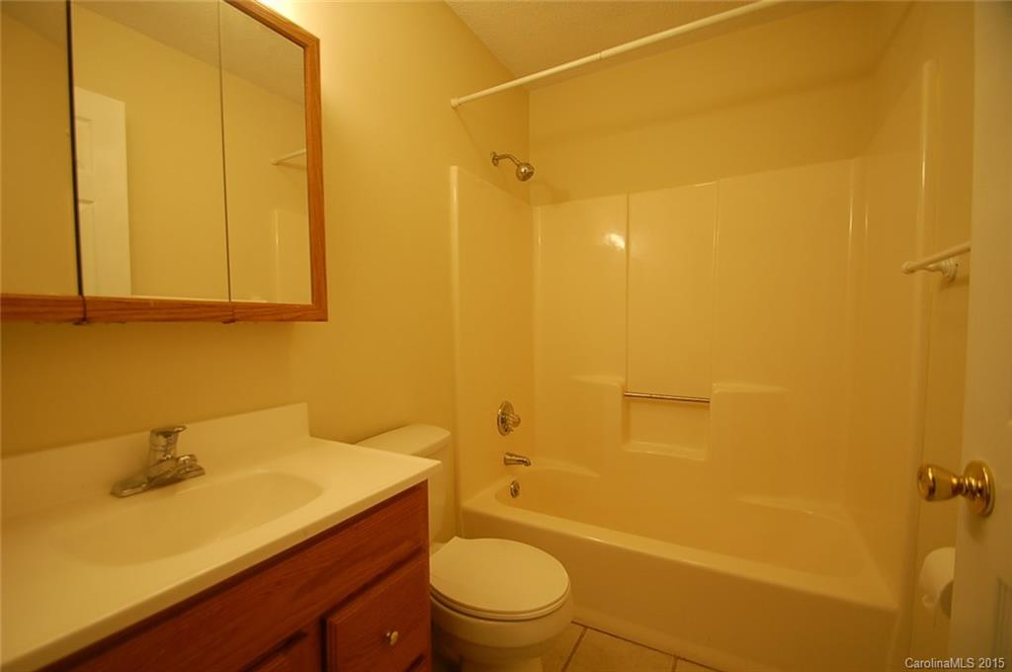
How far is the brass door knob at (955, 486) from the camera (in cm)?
53.0
